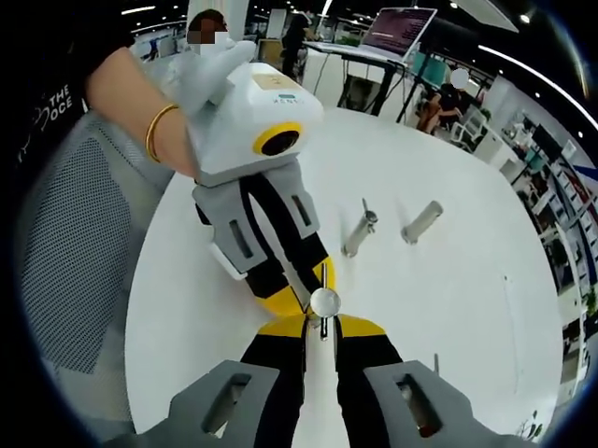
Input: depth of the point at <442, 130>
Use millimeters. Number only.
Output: 1712
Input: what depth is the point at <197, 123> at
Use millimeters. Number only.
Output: 79
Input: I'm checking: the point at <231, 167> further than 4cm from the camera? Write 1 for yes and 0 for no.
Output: 1
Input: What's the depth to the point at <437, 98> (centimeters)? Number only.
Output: 145
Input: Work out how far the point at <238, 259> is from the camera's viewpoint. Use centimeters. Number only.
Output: 11
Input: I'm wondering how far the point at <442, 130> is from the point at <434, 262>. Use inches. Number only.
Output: 91
